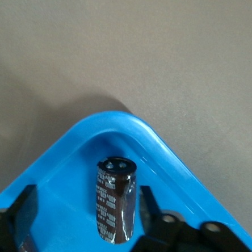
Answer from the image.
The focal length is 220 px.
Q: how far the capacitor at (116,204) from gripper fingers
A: Around 2.9 centimetres.
